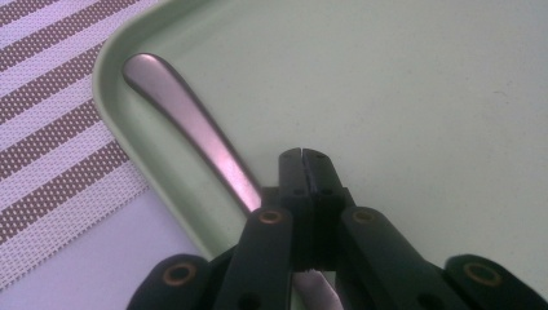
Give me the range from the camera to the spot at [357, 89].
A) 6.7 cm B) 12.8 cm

B) 12.8 cm

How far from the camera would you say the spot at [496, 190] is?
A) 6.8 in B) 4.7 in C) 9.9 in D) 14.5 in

B) 4.7 in

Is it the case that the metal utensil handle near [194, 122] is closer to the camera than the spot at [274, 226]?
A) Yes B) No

B) No

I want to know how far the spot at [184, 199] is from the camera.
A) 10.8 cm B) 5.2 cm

A) 10.8 cm

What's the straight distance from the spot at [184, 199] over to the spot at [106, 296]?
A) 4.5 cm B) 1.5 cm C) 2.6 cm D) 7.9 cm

A) 4.5 cm

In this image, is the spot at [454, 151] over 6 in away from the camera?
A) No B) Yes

A) No

